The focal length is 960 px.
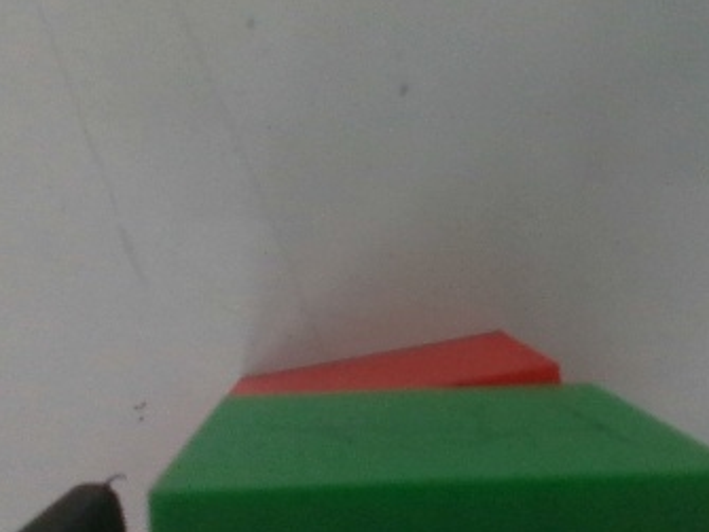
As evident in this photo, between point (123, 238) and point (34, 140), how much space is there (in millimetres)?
24

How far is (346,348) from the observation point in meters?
0.182

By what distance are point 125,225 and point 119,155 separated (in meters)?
0.013

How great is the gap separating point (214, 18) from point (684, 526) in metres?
0.129

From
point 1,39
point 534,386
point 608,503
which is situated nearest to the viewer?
point 608,503

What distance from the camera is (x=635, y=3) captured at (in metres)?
0.186

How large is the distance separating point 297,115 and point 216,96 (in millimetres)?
15

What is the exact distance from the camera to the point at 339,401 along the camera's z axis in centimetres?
14.0

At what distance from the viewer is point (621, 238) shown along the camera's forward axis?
0.185m

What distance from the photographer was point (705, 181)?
0.608 feet

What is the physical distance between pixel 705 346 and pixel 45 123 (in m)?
0.132

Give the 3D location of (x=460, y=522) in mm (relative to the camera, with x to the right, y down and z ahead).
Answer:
(10, 24, 91)

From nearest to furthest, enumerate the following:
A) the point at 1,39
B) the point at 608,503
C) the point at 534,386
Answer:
the point at 608,503 < the point at 534,386 < the point at 1,39

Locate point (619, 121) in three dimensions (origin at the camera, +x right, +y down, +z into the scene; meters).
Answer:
(0.051, -0.028, 0.186)

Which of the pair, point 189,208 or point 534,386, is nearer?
point 534,386

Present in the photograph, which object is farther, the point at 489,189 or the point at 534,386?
the point at 489,189

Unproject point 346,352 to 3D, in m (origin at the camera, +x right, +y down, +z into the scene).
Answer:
(-0.002, 0.017, 0.182)

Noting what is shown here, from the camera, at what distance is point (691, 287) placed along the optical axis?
0.185 m

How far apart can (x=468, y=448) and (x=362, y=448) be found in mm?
12

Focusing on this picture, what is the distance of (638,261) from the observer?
185 mm

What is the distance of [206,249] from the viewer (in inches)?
7.11

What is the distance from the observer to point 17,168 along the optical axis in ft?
0.585
